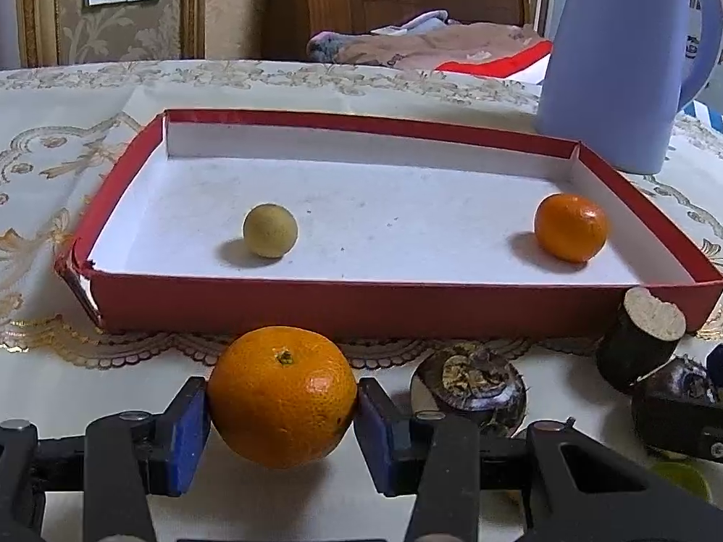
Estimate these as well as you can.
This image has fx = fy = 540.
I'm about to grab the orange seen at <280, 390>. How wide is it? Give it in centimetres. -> 4 cm
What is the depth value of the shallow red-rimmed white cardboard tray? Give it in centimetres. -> 29 cm
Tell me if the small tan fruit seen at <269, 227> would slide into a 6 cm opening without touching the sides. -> yes
